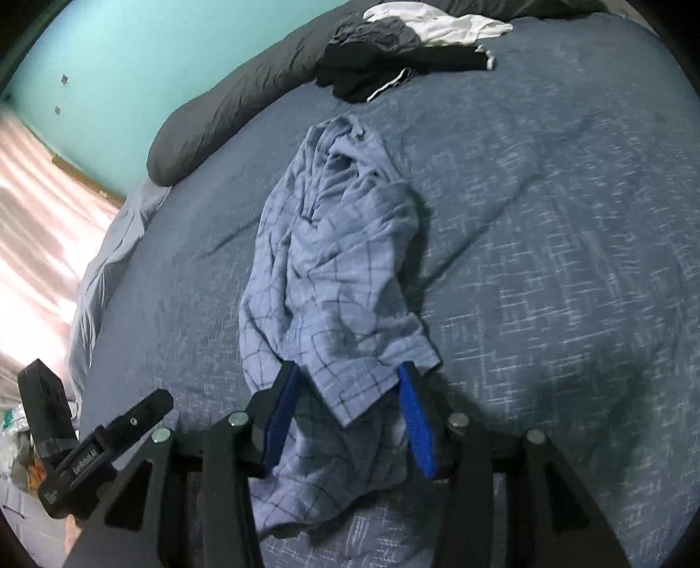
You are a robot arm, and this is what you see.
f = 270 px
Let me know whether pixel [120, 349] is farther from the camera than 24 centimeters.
Yes.
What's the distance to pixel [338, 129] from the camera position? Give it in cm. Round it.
26 centimeters.
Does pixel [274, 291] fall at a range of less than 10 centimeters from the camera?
No.
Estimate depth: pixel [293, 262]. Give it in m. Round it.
0.18 meters.
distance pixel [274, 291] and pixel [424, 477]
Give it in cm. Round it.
14 centimeters.
